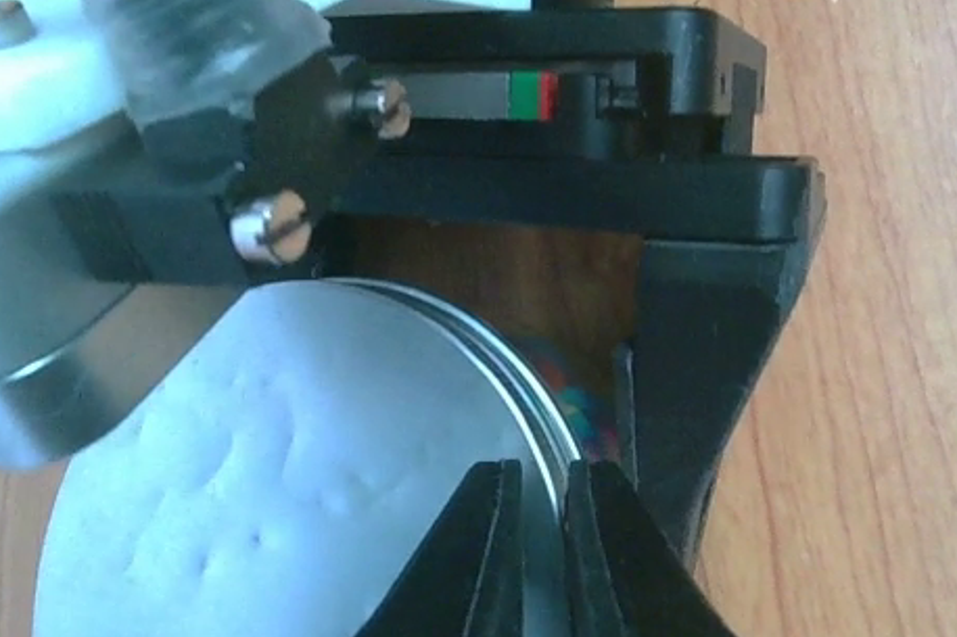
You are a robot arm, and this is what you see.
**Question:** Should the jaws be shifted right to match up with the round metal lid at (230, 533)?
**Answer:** no

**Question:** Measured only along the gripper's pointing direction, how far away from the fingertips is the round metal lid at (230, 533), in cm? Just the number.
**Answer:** 1.0

